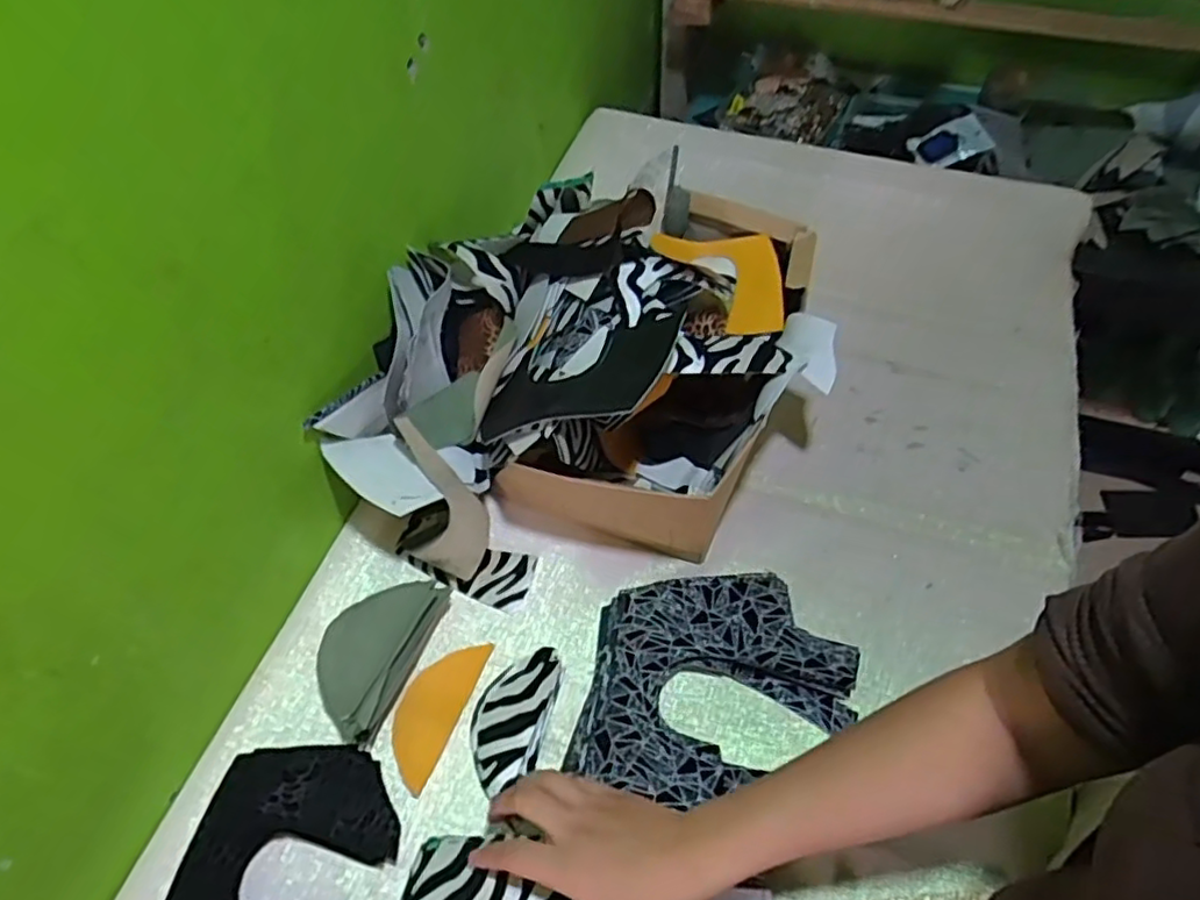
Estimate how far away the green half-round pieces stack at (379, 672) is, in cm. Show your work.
Edge pixels: (432, 581), (342, 741)
True size: about 14.2 cm
Apparent size = sqrt((432 - 342)^2 + (741 - 581)^2) = 184 px
Focal length: about 740 px
Depth = focal length * true size / apparent size = 740 * 14.2 / 184 = 57.1 cm
